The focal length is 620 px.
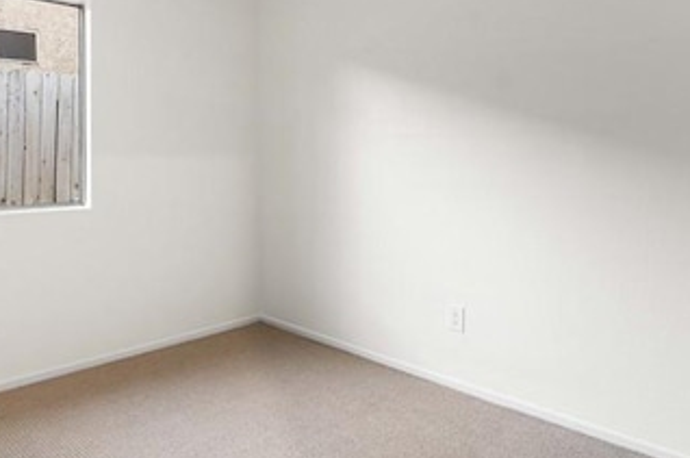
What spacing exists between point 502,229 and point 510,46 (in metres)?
0.85

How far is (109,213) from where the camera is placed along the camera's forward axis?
3.31m

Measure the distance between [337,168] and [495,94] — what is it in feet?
3.44

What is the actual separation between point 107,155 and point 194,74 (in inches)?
31.6

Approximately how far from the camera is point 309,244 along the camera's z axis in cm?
397

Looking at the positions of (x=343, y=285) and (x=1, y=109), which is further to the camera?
(x=343, y=285)

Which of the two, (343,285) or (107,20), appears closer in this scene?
(107,20)

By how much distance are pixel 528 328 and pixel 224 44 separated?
7.80ft

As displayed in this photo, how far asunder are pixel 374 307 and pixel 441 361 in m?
0.46

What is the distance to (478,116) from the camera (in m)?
3.15

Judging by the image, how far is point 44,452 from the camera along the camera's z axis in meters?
2.42

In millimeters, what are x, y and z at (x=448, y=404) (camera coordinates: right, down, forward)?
(441, 792, 3199)

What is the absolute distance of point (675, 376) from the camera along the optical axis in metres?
2.78

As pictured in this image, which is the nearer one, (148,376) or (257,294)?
(148,376)

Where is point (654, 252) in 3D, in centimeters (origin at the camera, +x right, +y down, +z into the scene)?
(117, 6, 276)

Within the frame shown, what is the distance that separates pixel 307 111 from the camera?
387cm

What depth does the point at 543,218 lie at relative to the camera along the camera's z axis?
3.02 metres

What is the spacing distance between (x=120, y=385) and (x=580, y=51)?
2.65m

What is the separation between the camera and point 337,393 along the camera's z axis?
323 cm

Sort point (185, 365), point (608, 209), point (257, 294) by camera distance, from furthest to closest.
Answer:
point (257, 294) > point (185, 365) > point (608, 209)

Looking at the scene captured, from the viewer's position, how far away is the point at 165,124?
3556mm

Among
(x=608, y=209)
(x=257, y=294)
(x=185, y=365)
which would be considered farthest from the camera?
(x=257, y=294)

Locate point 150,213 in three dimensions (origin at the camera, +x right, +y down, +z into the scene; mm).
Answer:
(-1147, -85, 3538)
